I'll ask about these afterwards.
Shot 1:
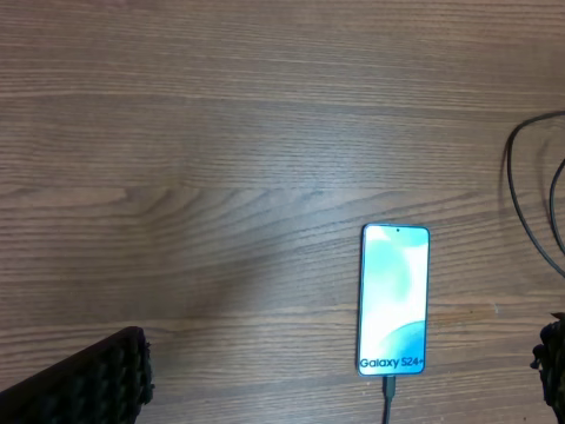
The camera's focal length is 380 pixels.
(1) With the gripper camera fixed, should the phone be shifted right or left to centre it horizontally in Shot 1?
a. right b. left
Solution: b
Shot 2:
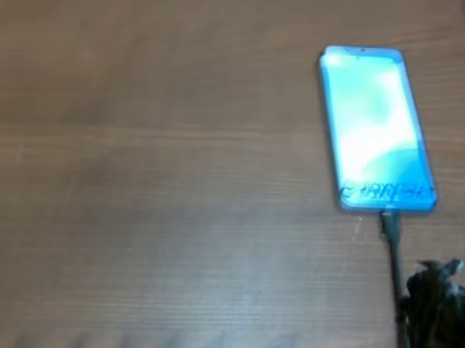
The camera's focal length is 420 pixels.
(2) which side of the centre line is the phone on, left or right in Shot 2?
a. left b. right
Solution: b
